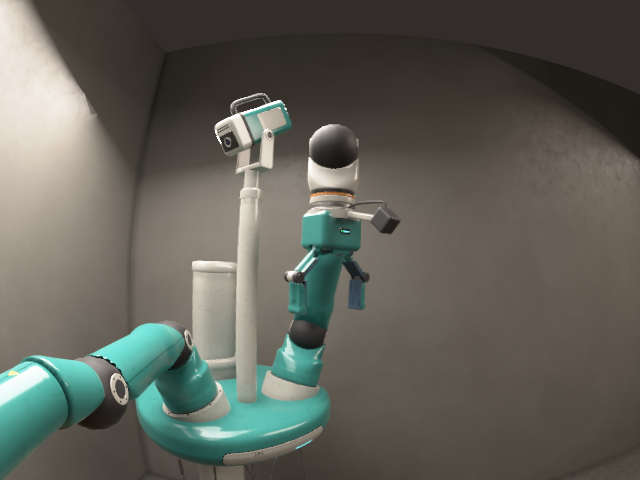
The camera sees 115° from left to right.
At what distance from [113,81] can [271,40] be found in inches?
31.95

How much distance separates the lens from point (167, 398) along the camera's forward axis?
0.571 metres

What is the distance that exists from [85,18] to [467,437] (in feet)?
8.078

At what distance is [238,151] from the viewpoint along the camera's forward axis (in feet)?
2.377

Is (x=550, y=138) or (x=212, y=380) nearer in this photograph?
(x=212, y=380)

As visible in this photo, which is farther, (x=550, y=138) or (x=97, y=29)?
(x=550, y=138)

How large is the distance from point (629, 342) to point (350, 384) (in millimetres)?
1622

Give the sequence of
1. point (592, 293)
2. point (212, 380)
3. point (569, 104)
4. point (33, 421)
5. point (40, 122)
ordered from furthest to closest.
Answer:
point (569, 104) → point (592, 293) → point (40, 122) → point (212, 380) → point (33, 421)

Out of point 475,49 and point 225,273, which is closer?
point 225,273

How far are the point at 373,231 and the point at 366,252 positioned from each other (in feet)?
0.297

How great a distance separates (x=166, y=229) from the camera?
4.461 ft

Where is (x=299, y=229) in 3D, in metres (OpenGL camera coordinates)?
(-0.085, 0.043, -1.310)

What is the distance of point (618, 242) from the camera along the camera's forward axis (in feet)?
3.844

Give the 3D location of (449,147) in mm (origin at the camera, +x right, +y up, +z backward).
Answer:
(574, 410, -1289)

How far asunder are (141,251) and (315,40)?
135.2cm

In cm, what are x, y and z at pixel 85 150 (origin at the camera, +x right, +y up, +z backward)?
(-94.2, 36.0, -99.9)

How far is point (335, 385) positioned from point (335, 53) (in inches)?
60.29

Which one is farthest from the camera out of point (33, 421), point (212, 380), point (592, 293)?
point (592, 293)

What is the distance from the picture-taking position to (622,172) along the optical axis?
1.196 meters

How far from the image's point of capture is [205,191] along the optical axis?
4.457ft

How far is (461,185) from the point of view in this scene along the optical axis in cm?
127.1

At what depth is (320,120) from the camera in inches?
52.92

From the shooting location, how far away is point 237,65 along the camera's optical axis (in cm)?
140.7
